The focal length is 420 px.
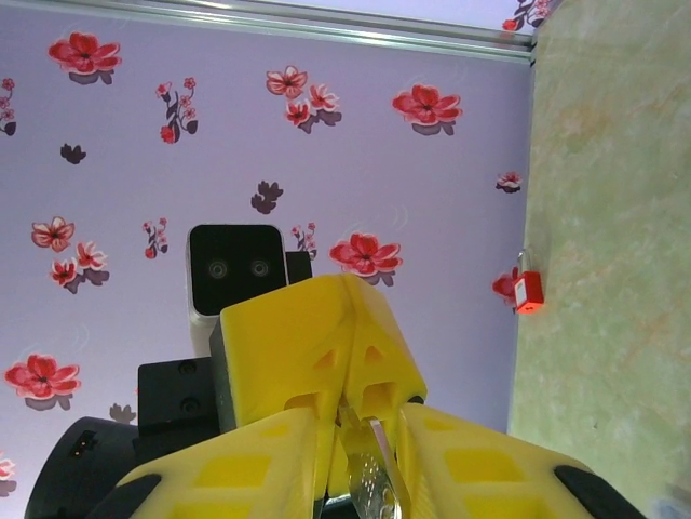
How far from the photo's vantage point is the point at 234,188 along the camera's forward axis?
0.70 metres

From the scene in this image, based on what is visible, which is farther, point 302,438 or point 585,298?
point 585,298

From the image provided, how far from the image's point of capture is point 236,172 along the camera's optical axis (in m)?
0.70

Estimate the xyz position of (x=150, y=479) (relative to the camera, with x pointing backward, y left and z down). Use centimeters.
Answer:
(-6.3, 3.0, 3.3)

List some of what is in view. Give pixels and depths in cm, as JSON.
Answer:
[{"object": "key", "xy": [373, 476], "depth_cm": 10.1}]

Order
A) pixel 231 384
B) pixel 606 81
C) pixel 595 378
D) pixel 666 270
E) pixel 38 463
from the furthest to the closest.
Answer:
pixel 38 463
pixel 606 81
pixel 595 378
pixel 666 270
pixel 231 384

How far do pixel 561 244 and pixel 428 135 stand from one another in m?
0.31

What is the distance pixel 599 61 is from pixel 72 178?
2.529ft

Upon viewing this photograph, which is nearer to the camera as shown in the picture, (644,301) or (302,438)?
(302,438)

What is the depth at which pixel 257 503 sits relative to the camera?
5.7cm

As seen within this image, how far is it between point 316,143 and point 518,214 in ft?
1.19

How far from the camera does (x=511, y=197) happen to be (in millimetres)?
713

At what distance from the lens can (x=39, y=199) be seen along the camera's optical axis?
68.1 cm

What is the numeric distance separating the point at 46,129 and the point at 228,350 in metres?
0.78

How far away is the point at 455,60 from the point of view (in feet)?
2.37

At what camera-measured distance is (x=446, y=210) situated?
708 mm

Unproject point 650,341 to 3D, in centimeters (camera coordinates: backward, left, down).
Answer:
(-35.0, -25.4, 6.8)

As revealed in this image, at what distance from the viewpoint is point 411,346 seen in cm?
69.3
